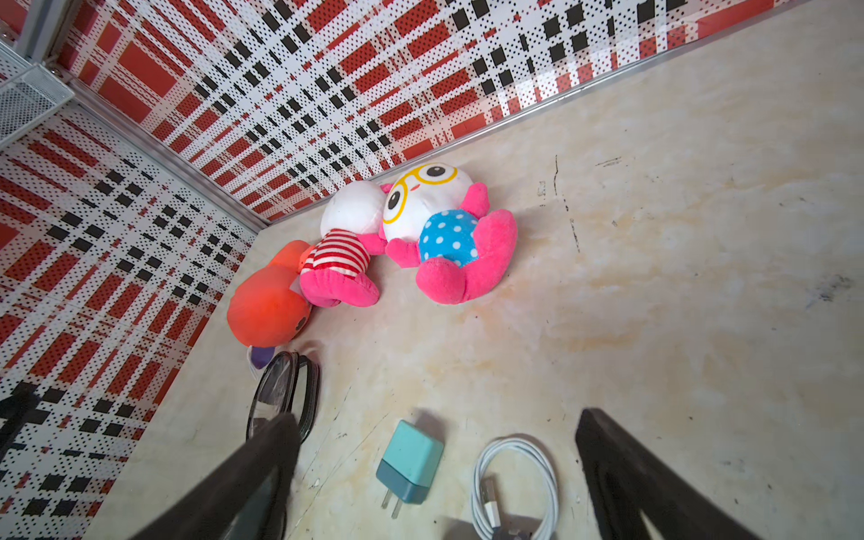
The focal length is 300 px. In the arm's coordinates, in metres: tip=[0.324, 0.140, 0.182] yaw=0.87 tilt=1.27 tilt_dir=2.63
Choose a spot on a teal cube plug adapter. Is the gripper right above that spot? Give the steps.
Teal cube plug adapter: at (412, 454)
Spot straight below the gripper: (568, 508)
Gap right in the picture ≈ -0.108 m
Gap up in the picture ≈ 0.035 m
Picture right, in the arm's axes = (cos(yaw), sin(yaw)) = (cos(0.87), sin(0.87)) = (0.645, 0.764)
Picture up, in the arm's axes = (-sin(yaw), cos(yaw)) = (-0.764, 0.645)
Move = gap right × picture right + gap up × picture up = -0.108 × (0.645, 0.764) + 0.035 × (-0.764, 0.645) = (-0.096, -0.060) m
New position = tip + move = (0.324, 0.140) + (-0.096, -0.060) = (0.228, 0.080) m
Length of the move = √((-0.096)² + (-0.060)²) = 0.113 m
Lined up (within 0.02 m)? 0.113 ≥ 0.02, so no
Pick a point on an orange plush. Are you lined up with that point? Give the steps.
Orange plush: at (268, 308)
Spot straight below the gripper: (568, 508)
Gap right in the picture ≈ -0.303 m
Gap up in the picture ≈ 0.201 m
Picture right, in the arm's axes = (cos(yaw), sin(yaw)) = (cos(0.87), sin(0.87)) = (0.645, 0.764)
Picture up, in the arm's axes = (-sin(yaw), cos(yaw)) = (-0.764, 0.645)
Move = gap right × picture right + gap up × picture up = -0.303 × (0.645, 0.764) + 0.201 × (-0.764, 0.645) = (-0.349, -0.102) m
New position = tip + move = (0.324, 0.140) + (-0.349, -0.102) = (-0.025, 0.038) m
Length of the move = √((-0.349)² + (-0.102)²) = 0.364 m
Lined up (within 0.02 m)? 0.364 ≥ 0.02, so no
